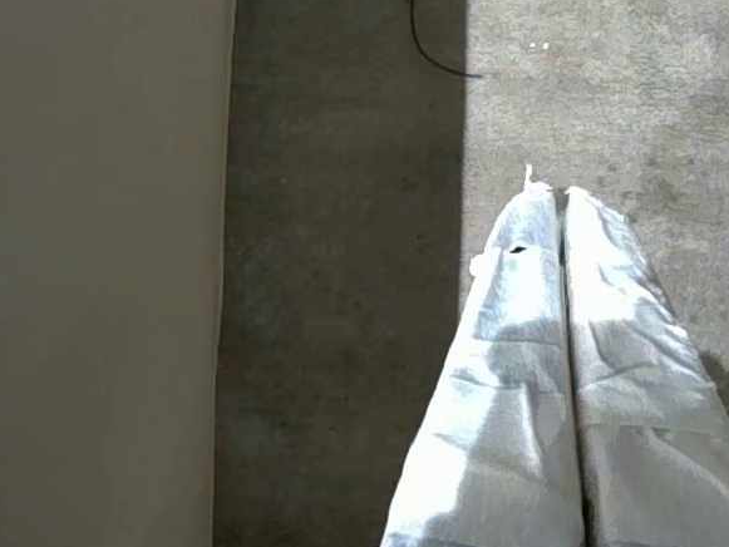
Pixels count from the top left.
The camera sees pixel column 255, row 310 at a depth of 0.619 meters.
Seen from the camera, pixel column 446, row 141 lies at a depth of 0.597 meters.
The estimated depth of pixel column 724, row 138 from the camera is 0.566 meters.
